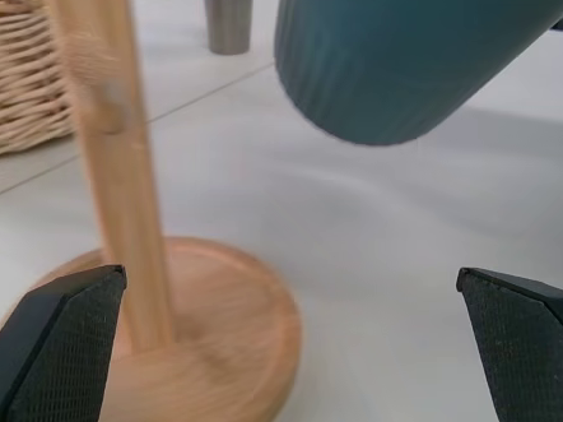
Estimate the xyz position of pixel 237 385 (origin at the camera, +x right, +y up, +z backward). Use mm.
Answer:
(-17, -66, -186)

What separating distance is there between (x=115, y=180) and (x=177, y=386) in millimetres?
82

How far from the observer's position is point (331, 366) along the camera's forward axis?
8.18 inches

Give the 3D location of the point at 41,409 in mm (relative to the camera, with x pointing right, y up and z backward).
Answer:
(-31, -26, -62)

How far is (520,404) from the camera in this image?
8.2 cm

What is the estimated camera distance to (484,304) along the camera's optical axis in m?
0.093

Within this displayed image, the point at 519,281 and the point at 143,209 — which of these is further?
the point at 143,209

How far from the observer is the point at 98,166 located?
0.154 m

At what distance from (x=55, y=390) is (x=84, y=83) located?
0.097 m

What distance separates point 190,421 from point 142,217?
74 millimetres

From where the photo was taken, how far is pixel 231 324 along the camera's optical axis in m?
0.213

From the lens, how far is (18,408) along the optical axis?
0.187 ft

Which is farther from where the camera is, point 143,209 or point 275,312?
point 275,312

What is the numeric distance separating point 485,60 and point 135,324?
0.493 feet

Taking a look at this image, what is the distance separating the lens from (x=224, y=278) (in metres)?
0.237

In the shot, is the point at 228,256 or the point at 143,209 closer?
the point at 143,209

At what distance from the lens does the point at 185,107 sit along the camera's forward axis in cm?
42.5

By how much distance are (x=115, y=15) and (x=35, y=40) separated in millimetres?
231

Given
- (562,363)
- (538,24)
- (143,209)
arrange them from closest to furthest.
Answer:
(562,363) → (538,24) → (143,209)

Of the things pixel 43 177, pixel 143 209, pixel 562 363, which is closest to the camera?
pixel 562 363

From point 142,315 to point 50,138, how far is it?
0.221 meters

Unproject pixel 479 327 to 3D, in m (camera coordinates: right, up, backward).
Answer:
(0.037, -0.022, -0.094)

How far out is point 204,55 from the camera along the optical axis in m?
0.546
